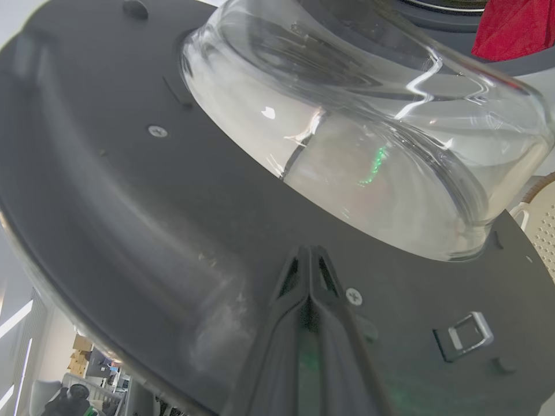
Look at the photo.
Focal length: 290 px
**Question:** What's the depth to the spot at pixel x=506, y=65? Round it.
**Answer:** 29 cm

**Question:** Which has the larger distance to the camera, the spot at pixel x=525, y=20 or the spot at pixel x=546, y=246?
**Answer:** the spot at pixel x=546, y=246

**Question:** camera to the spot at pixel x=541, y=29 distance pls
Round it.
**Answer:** 26 cm

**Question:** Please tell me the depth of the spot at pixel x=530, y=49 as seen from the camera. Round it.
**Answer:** 28 cm

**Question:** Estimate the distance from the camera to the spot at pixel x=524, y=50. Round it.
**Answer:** 28 cm

